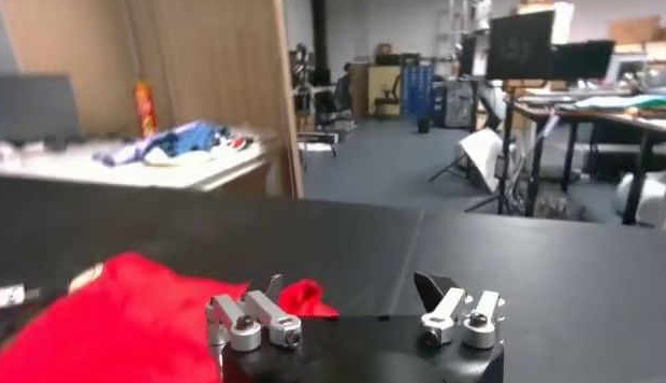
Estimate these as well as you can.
Work out how far the red cloth @ (116, 316) is from the camera's viewpoint. (in cm) No need to be exact. Just the number.
=> 28
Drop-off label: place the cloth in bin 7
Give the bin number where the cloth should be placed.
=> 7
Estimate the distance that separates the red cloth @ (116, 316) and the spot at (357, 296). (in cm) No need to be exact. Just the number.
=> 21
Looking at this photo, what's the depth of the spot at (103, 320) (cm)? No need to be exact. Just the number.
=> 27
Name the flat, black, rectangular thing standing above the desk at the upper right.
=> a monitor
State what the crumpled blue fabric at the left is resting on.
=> a white table
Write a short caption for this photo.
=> Robot gripper at a black table in a cluttered workshop
